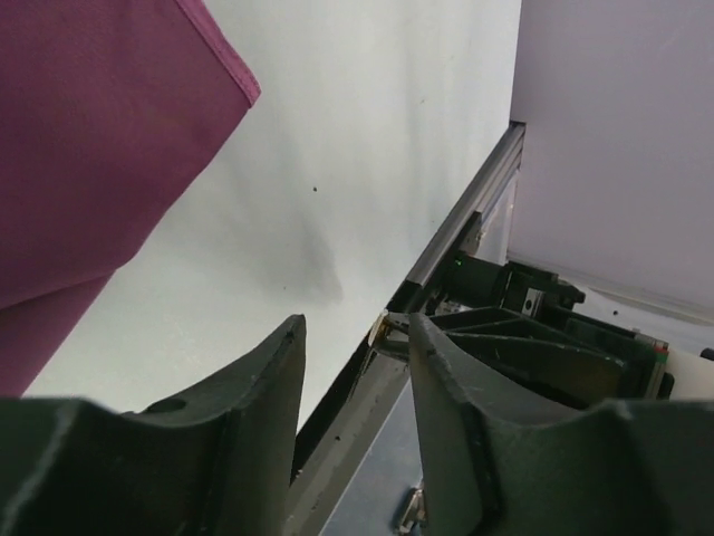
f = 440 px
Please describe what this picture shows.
The picture shows a white surface with a maroon cloth lying on it at the left, dark gripper fingers in the foreground, and a metal edge with dark mechanical equipment beside it on the right.
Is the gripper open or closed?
The gripper is open, with a visible gap between its two fingers.
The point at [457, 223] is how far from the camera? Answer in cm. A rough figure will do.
55
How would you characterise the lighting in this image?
The lighting is soft and rather dim, with faint shadows on the white surface.
